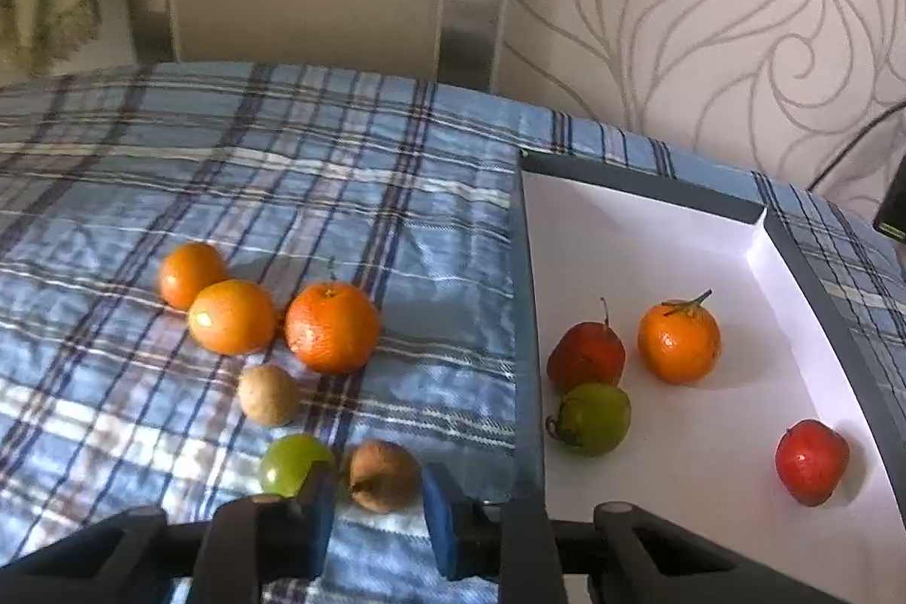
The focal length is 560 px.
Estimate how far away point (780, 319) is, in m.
0.259
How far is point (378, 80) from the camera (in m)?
0.393
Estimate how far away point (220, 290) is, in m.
0.225
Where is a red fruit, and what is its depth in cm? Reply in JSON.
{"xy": [811, 454], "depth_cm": 16.6}
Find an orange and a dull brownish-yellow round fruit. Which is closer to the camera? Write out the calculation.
Orange: at (231, 315), depth ≈ 22.1 cm
Dull brownish-yellow round fruit: at (382, 472), depth ≈ 17.7 cm
Comparison: 17.7 < 22.1
Closer: dull brownish-yellow round fruit
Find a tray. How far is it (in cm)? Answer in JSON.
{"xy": [599, 231], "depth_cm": 29.8}
